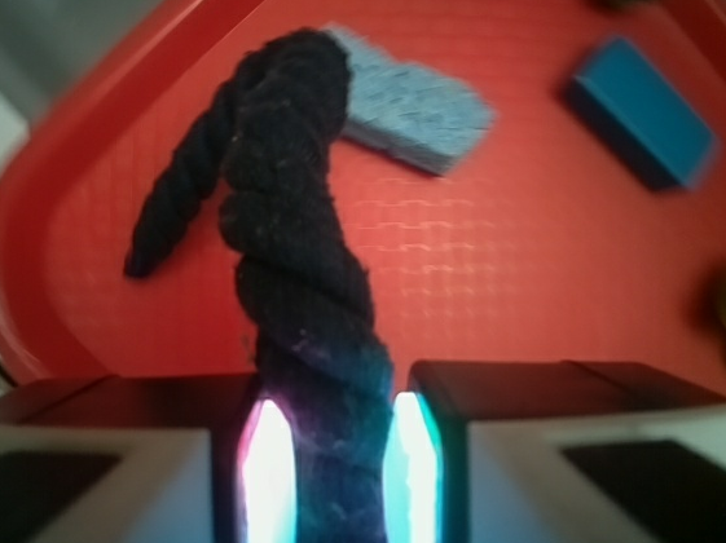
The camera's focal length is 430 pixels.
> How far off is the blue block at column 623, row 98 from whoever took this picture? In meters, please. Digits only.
0.153
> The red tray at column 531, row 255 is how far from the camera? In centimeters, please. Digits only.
16.5
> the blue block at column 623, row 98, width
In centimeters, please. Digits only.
3.3
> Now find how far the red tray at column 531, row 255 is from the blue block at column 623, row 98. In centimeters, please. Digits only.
6.8
